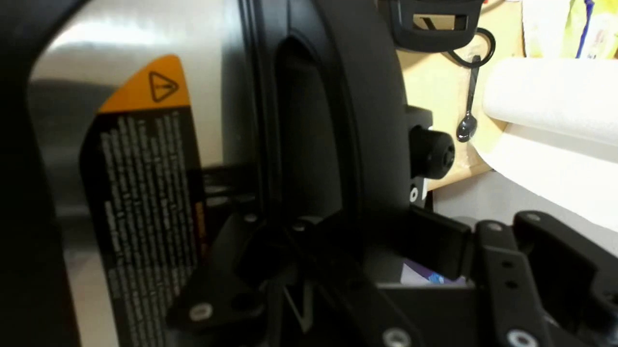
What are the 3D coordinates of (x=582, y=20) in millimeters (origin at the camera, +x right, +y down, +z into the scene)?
(449, -255, 587)

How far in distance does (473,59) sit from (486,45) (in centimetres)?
3.0

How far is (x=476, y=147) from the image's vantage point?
605 mm

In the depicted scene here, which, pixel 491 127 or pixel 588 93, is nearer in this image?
pixel 588 93

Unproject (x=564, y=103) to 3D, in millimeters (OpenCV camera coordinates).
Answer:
(340, -95, 476)

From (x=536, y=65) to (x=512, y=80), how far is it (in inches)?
1.41

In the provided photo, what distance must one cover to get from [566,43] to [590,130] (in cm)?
21.8

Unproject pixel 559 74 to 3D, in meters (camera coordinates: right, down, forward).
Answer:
(0.339, -0.137, 0.485)

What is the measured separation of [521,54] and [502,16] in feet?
0.25

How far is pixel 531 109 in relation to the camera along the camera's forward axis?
51.6 centimetres

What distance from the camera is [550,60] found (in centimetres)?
51.1

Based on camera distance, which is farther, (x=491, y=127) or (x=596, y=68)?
(x=491, y=127)

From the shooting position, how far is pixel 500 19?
537mm

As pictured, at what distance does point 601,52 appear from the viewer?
0.62 metres

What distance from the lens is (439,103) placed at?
54.8 centimetres

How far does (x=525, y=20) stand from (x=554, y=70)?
0.356ft

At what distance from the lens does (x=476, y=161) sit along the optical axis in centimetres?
61.8

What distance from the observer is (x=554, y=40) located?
0.58 meters

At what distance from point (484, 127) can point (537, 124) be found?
0.280ft

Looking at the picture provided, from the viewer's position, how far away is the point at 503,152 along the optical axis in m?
0.60
